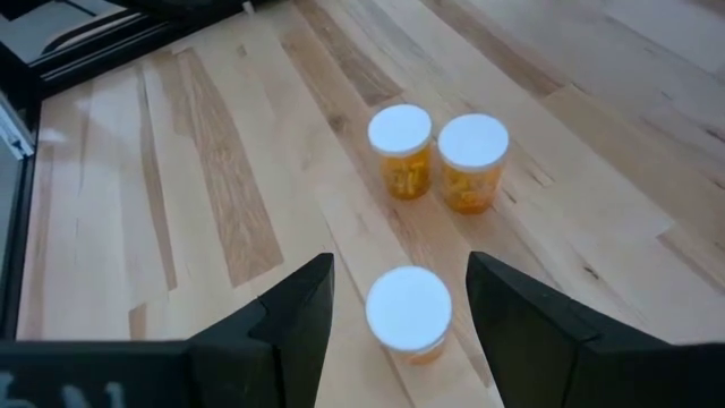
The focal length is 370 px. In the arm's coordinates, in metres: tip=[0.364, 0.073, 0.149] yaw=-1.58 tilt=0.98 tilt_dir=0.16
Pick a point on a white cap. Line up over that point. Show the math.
White cap: at (409, 307)
Where the gripper would land: (435, 346)
Gap right in the picture: about -0.011 m
Gap up in the picture: about 0.020 m
Picture right, in the arm's axes = (cos(yaw), sin(yaw)) = (cos(-1.58), sin(-1.58)) = (-0.009, -1.000)
Picture up, in the arm's axes = (-sin(yaw), cos(yaw)) = (1.000, -0.009)
Move = gap right * picture right + gap up * picture up = -0.011 * (-0.009, -1.000) + 0.020 * (1.000, -0.009) = (0.020, 0.011) m
New position = tip + move = (0.364, 0.073) + (0.020, 0.011) = (0.384, 0.084) m
Distance to move = sqrt(0.020^2 + 0.011^2) = 0.023 m
Already lined up (within 0.02 m)? 0.023 >= 0.02, so no
